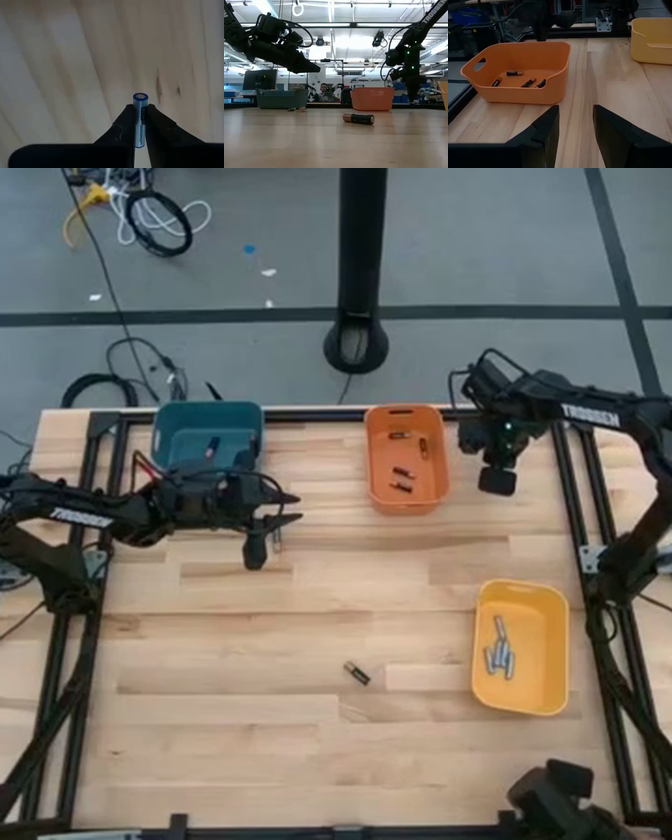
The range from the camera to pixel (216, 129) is 0.155 m.
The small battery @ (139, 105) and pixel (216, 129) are 0.121 m apart.
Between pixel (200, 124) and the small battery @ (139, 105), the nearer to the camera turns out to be the small battery @ (139, 105).
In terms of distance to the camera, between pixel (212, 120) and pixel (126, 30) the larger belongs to pixel (212, 120).
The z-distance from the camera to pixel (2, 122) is 0.141 m.
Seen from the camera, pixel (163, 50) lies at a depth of 0.128 m.
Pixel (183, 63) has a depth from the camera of 0.132 m.
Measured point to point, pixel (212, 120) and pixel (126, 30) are 0.129 m apart.
